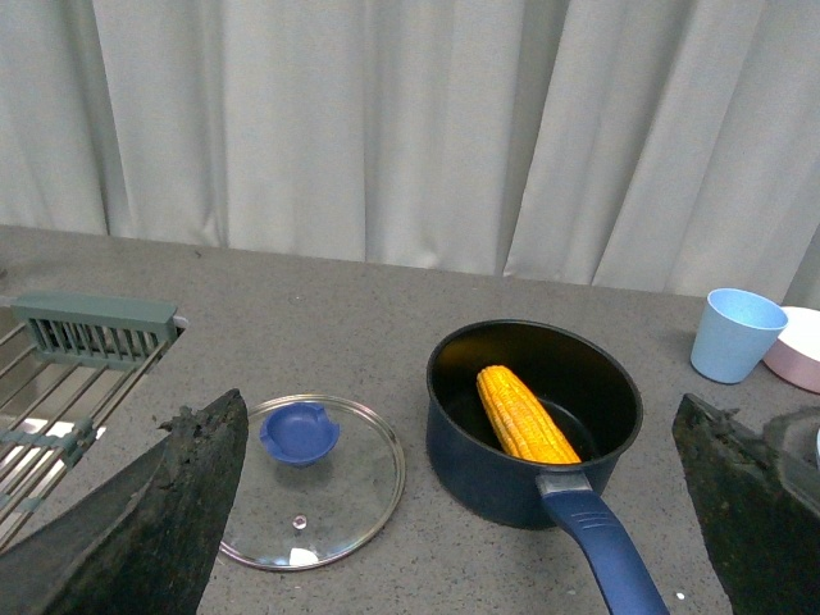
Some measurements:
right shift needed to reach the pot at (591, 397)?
Yes
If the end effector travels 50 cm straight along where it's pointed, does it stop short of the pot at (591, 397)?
No
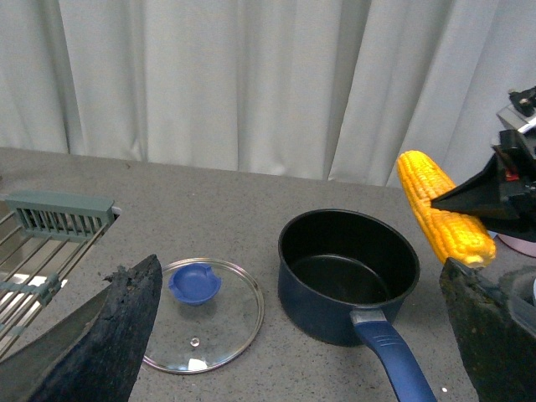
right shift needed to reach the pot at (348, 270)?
Yes
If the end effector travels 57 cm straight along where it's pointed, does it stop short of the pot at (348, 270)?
No
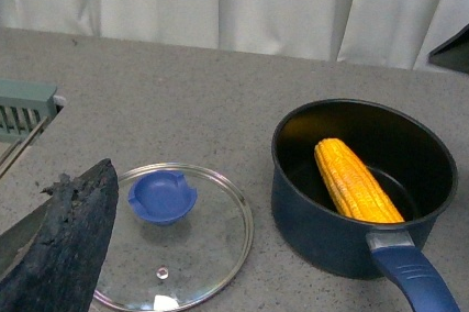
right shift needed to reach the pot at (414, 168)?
Yes
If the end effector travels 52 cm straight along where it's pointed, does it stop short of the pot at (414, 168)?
No
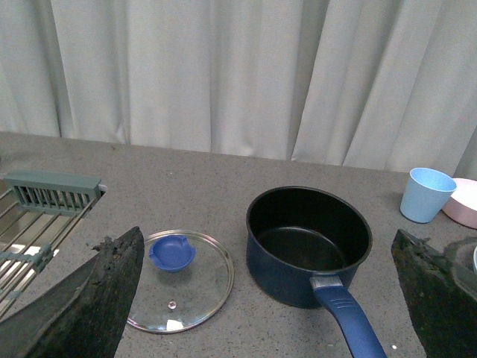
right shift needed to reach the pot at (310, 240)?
Yes
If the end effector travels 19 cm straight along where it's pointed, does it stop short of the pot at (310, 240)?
Yes
